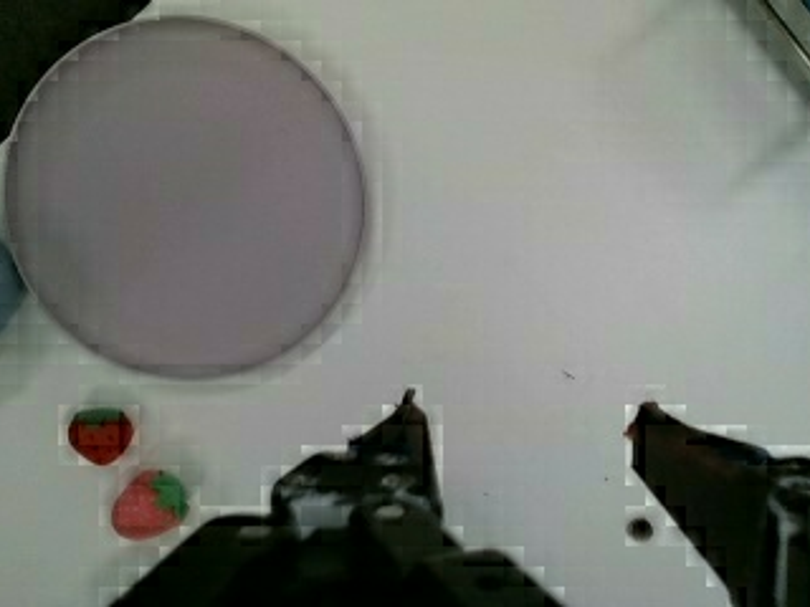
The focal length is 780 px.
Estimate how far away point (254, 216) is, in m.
0.56
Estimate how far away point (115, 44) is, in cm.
54.9
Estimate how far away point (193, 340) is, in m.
0.55
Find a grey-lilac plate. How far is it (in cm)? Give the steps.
Pixel: (183, 196)
Edges: (6, 197), (363, 197)
Size in the image = 363 - 6 = 357 px
True size ≈ 24.6 cm
Distance = focal length × true size / size in the image = 780 × 24.6 / 357 = 53.7 cm
